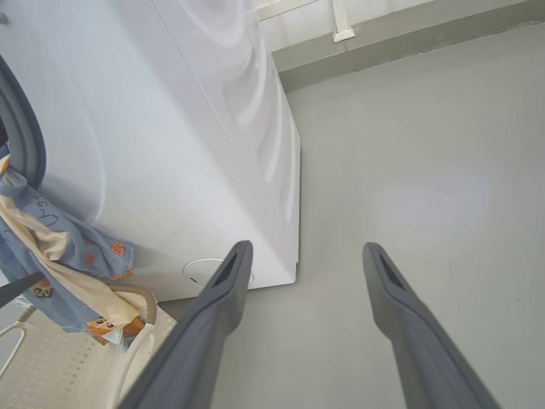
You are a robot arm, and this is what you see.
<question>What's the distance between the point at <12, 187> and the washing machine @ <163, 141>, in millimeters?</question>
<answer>My estimate is 168 millimeters.</answer>
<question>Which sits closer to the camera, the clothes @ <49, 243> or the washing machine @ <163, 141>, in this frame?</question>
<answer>The washing machine is nearer the lens.</answer>
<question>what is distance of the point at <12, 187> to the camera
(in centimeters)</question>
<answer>It's about 28.1 centimeters away.</answer>
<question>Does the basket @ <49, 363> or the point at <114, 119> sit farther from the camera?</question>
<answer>I'd go with the basket @ <49, 363>.</answer>
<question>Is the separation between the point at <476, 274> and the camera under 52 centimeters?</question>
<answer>Yep.</answer>
